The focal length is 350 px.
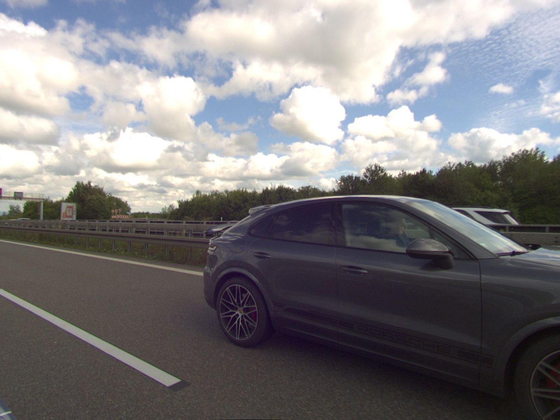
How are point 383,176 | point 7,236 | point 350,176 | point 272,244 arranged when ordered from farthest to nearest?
point 350,176 > point 383,176 > point 7,236 > point 272,244

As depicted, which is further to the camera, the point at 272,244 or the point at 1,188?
the point at 1,188

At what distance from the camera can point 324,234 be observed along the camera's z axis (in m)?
5.06

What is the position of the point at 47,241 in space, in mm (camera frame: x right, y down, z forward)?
(-13377, 1763, 19104)

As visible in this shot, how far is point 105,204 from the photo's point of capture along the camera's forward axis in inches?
2724

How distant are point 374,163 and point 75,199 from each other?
6392 cm

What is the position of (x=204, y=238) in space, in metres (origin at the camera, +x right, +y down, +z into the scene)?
(-0.90, 0.33, 4.10)

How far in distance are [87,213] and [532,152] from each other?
86351 mm

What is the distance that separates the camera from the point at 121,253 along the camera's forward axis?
540 inches

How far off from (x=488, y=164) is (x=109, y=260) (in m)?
79.8

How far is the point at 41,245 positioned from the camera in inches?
699

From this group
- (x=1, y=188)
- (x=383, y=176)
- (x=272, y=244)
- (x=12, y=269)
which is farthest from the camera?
(x=1, y=188)

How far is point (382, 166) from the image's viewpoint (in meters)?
53.7

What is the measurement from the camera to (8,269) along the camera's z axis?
30.9ft

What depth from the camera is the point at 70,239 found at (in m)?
18.1

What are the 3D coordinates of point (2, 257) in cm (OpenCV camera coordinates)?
(-1039, 174, 1235)

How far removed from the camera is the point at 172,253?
41.5ft

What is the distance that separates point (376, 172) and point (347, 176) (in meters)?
5.07

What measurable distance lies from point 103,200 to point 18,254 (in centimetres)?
6238

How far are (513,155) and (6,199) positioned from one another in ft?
346

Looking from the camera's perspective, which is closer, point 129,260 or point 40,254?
point 129,260

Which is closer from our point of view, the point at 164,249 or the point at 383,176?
the point at 164,249

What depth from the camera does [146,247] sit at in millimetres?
13099
